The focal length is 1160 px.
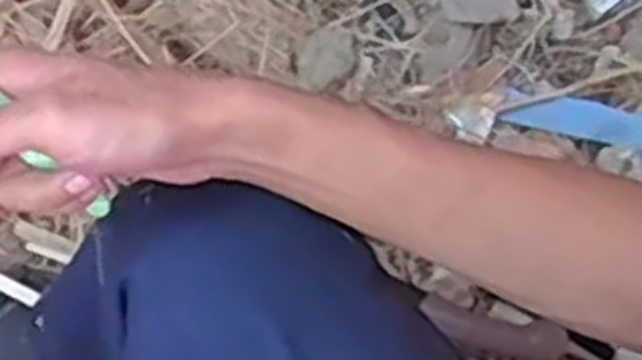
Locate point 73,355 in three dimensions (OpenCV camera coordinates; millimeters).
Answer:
(-177, 126, 823)

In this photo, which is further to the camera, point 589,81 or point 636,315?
point 589,81

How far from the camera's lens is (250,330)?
0.553 meters

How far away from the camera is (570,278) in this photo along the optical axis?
1.843ft

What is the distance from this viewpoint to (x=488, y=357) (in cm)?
110.7

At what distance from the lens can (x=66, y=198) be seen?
517 millimetres

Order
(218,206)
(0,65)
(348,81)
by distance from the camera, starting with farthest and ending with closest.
1. (348,81)
2. (218,206)
3. (0,65)

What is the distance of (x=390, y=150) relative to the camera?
522 millimetres

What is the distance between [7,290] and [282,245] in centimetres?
56.1

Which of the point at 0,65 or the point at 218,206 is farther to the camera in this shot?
the point at 218,206

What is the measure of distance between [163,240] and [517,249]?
0.548ft

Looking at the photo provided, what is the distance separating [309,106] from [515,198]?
4.17 inches

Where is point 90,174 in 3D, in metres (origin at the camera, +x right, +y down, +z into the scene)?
(-0.100, -0.002, 0.503)

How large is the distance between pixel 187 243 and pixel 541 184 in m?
0.167

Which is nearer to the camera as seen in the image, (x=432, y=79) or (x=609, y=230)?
(x=609, y=230)

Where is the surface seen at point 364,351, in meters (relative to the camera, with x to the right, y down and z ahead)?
(0.021, 0.085, 0.579)

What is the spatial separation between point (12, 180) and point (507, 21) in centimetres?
86.4

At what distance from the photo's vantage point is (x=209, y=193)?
54.6 centimetres

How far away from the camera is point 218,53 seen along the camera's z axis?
1.260m

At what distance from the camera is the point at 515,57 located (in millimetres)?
1294

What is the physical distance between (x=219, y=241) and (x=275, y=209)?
0.108 ft

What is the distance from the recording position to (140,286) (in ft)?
1.842

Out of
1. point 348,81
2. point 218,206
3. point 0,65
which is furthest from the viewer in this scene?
point 348,81
